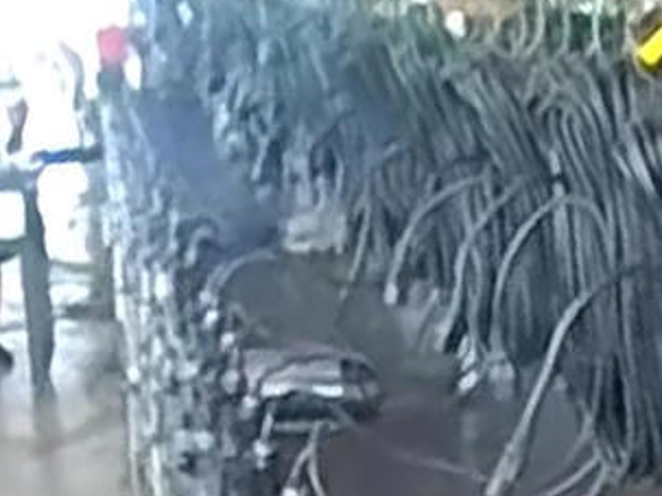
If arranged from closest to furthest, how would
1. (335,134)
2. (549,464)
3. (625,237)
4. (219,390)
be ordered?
(625,237), (549,464), (219,390), (335,134)

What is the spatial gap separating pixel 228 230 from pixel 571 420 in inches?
43.91

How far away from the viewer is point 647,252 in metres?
1.300

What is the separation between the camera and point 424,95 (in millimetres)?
2178

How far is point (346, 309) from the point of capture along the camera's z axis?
2342mm

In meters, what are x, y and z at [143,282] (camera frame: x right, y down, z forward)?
(-0.293, 0.055, 2.682)

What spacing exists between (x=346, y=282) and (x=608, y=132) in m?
0.955

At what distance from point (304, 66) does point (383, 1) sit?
21.43 inches

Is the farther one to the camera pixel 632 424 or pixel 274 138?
pixel 274 138

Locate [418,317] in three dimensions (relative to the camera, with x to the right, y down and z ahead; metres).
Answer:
(0.123, 0.099, 2.370)

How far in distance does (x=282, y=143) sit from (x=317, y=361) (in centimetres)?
69.0

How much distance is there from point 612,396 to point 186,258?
132.8cm

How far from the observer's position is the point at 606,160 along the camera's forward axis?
1.363 m

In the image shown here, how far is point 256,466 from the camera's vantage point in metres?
1.702

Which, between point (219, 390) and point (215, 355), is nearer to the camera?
point (219, 390)

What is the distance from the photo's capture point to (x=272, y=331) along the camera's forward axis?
6.875ft

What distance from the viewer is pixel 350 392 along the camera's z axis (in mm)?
2459

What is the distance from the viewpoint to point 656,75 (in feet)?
4.266

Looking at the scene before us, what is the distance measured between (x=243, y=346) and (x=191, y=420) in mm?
232

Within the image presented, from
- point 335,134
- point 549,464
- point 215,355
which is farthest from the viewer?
point 335,134

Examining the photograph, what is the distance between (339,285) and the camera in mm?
2310

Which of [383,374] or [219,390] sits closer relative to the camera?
[219,390]

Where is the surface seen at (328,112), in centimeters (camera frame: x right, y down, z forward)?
(-0.3, -20.3, 253.5)
